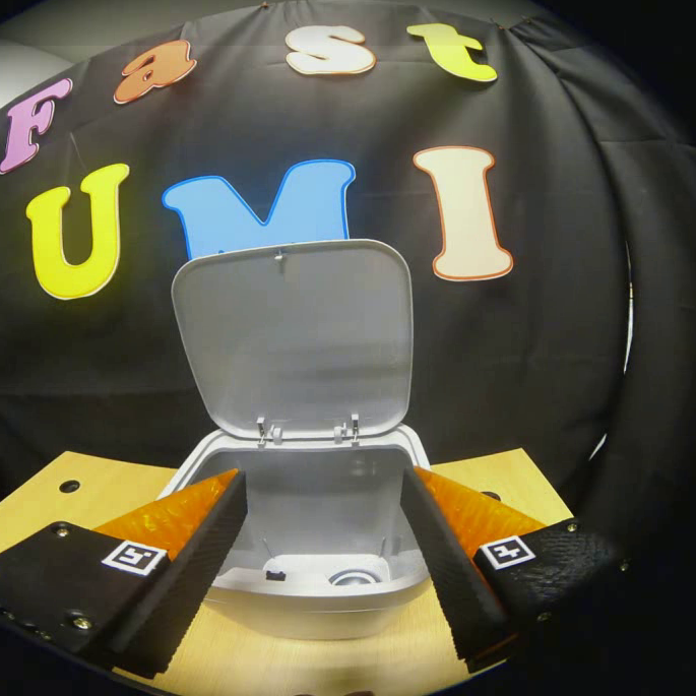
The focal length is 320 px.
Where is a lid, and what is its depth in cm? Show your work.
Position in the image: (294, 311)
Endpoints: (184, 349), (412, 333)
Size in the image = sqrt((412 - 184)^2 + (349 - 333)^2) = 229 px
Actual size: about 19.7 cm
Distance from the camera = focal length * actual size / size in the image = 320 * 19.7 / 229 = 27.5 cm
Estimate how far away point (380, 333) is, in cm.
25.9
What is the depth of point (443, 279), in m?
0.541
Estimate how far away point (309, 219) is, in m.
0.510
